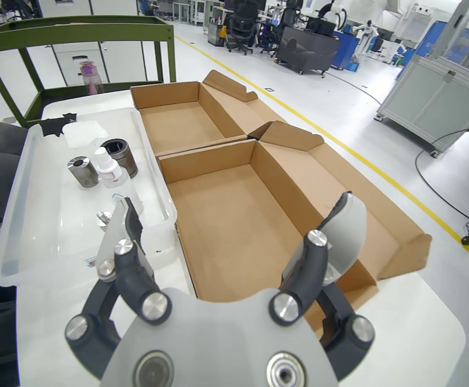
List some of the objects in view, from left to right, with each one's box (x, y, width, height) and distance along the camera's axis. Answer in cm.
1. white cabinet: [38, 0, 109, 86]; 159.5 cm
2. metal cylinder: [67, 156, 31, 32]; 31.4 cm
3. pink water bottle: [80, 61, 24, 34]; 74.5 cm
4. white plastic bottle: [95, 147, 49, 68]; 24.5 cm
5. metal cylinder: [101, 139, 37, 39]; 35.5 cm
6. open cardboard box: [131, 70, 152, 86]; 53.3 cm
7. open cardboard box: [158, 121, 273, 188]; 35.4 cm
8. black office chair: [226, 0, 32, 55]; 343.9 cm
9. white robot: [318, 0, 29, 30]; 269.7 cm
10. white robot: [352, 20, 26, 43]; 423.1 cm
11. black office chair: [370, 37, 14, 21]; 498.1 cm

